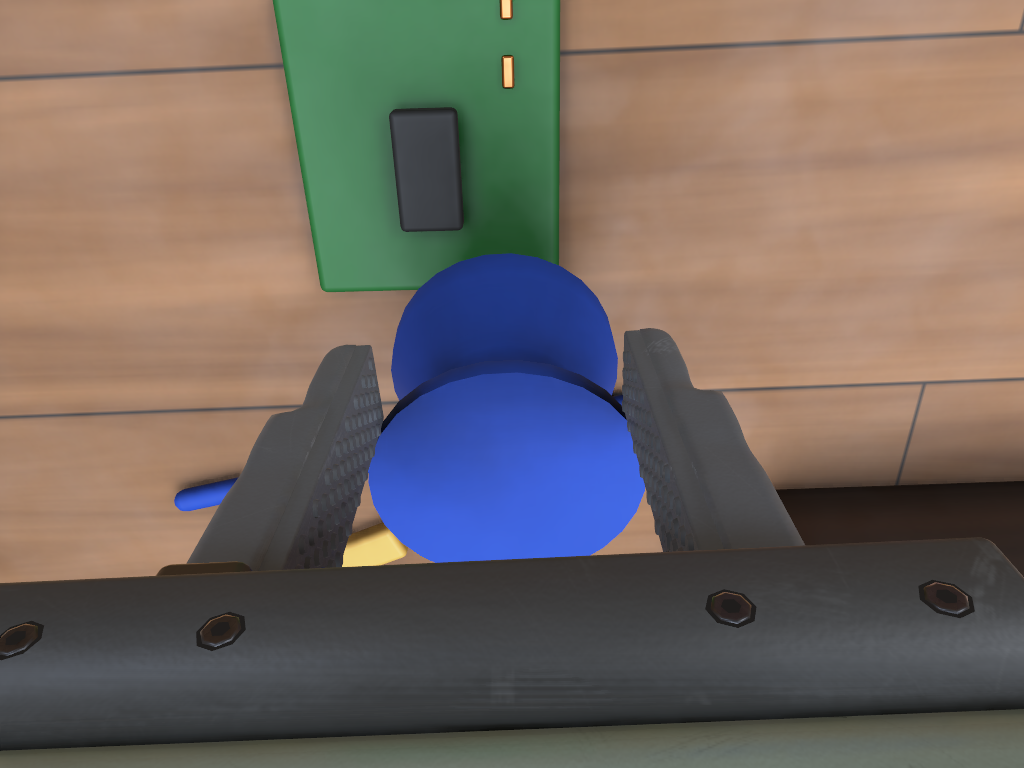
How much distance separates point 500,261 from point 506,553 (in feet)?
0.263

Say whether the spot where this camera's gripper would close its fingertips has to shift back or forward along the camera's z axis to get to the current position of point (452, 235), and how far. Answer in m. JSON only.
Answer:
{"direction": "forward", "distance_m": 0.091}

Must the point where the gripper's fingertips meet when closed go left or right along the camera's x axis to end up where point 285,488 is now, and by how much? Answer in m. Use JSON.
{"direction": "left", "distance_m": 0.033}

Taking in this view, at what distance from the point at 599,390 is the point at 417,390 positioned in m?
0.041

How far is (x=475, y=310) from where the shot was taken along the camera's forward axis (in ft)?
0.624

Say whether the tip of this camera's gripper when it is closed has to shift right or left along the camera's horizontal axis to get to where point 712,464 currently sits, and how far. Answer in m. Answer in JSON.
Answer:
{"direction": "right", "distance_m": 0.034}

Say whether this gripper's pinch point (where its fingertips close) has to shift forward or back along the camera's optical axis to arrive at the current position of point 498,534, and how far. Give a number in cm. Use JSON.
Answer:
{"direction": "forward", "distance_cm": 2.0}

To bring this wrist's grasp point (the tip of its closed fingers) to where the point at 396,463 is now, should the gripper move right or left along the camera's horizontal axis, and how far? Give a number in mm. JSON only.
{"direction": "left", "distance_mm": 25}

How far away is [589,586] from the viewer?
73mm

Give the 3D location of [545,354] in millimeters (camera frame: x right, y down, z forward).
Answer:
(9, -8, 187)

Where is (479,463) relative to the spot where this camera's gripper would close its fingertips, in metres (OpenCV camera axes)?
(-0.005, 0.021, 0.006)

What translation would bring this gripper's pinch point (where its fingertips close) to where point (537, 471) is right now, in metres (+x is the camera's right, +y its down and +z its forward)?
(0.009, 0.023, 0.008)

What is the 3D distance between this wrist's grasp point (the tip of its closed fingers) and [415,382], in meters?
0.043

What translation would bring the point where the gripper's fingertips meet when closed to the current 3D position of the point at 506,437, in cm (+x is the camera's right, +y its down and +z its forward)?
(0.1, 1.4, 0.1)

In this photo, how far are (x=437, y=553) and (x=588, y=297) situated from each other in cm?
8.3

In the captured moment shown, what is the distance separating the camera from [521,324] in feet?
0.618

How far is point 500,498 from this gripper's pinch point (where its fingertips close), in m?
0.033

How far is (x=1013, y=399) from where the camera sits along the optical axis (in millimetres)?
296

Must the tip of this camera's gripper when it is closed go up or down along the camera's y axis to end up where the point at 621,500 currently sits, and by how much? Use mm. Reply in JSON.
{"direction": "down", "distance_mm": 31}

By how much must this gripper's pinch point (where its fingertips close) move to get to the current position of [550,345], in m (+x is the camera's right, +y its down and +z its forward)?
(0.013, -0.008, 0.025)
